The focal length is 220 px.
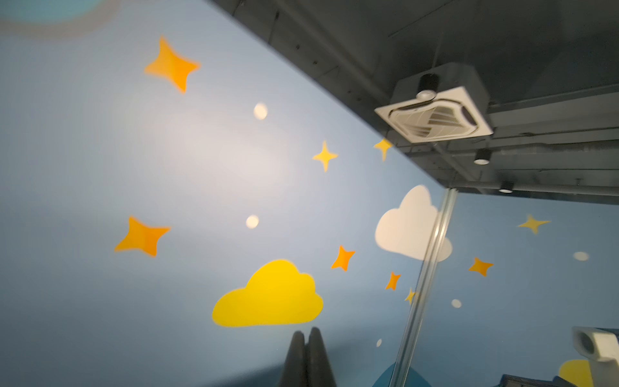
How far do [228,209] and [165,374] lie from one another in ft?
0.831

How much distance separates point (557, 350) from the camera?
1.746 ft

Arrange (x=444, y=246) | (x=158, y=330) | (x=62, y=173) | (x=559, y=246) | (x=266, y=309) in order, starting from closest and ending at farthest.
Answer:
(x=62, y=173)
(x=158, y=330)
(x=266, y=309)
(x=559, y=246)
(x=444, y=246)

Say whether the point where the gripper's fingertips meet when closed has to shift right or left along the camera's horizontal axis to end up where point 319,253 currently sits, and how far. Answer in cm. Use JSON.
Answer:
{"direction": "right", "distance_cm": 3.1}

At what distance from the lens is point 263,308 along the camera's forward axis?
415 mm

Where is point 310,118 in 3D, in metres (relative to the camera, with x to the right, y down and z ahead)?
(0.007, -0.151, 0.405)

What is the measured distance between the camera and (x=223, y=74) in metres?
0.312

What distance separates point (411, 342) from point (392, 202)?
505mm

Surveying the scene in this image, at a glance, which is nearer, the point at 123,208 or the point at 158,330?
the point at 123,208

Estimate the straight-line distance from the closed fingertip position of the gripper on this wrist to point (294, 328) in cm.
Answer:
42.2

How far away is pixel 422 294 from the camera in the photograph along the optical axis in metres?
0.757

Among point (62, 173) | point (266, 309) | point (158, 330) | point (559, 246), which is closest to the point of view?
point (62, 173)

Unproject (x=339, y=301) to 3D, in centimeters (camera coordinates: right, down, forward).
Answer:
(8.3, 22.1, 53.8)

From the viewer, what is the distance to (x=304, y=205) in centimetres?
43.1

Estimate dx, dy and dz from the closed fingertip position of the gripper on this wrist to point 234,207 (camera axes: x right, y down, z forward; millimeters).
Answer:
(-116, -48, 259)

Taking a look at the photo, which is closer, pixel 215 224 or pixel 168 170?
pixel 168 170

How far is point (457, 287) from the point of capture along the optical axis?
706 mm

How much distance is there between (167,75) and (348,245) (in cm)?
44.5

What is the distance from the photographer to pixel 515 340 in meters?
0.588

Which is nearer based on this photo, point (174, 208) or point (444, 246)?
point (174, 208)

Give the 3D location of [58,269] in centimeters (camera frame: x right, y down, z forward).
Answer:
(-28.6, 6.8, 24.9)

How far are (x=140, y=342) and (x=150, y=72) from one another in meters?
0.340

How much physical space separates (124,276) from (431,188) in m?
0.781

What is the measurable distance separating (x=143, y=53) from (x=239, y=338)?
1.401 ft

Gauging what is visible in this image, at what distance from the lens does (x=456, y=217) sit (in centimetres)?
74.7

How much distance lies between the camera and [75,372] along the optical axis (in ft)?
0.890

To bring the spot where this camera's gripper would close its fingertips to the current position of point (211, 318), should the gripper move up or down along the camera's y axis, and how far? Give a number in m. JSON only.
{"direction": "down", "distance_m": 0.124}
